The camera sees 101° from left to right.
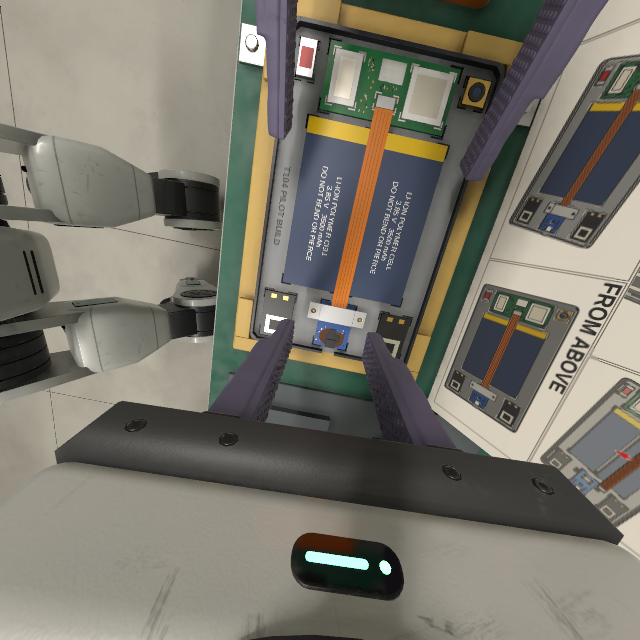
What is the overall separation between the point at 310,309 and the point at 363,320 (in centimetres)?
5.0

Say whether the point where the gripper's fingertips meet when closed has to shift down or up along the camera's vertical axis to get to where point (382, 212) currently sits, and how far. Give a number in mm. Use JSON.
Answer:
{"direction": "up", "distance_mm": 105}

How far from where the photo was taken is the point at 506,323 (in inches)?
8.60

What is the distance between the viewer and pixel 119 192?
43.4 cm

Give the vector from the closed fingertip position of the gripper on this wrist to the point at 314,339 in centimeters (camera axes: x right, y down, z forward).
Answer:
(-1.2, 0.3, 4.6)

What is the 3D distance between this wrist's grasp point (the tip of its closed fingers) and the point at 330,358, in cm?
6.2

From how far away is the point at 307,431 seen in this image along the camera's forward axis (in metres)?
0.07

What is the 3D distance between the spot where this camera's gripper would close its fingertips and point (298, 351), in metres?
0.07

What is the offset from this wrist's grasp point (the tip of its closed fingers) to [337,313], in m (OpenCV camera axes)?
(0.009, -0.022, 0.033)

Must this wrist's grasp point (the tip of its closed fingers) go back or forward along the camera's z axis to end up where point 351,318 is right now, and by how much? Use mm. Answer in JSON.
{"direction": "forward", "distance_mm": 34}

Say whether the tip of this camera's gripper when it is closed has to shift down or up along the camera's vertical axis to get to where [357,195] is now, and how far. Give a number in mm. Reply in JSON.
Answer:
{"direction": "up", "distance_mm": 118}

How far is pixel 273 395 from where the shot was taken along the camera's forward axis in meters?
0.14

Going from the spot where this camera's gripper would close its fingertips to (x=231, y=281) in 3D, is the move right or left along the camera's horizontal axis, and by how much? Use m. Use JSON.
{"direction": "left", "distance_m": 0.095}

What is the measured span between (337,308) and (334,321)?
13mm

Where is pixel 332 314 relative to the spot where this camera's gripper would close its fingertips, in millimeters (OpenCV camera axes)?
(4, -21, 34)

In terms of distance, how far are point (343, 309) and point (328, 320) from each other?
1.7 centimetres

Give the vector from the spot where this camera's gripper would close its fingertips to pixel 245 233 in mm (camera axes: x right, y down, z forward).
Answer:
(-74, -93, 25)

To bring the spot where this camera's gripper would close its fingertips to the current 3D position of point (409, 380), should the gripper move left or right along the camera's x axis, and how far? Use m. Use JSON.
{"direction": "right", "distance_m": 0.040}

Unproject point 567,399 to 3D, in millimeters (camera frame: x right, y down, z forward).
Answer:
(175, 56, 184)

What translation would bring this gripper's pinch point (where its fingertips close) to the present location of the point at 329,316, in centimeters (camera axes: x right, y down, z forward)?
(0.2, -1.9, 3.4)
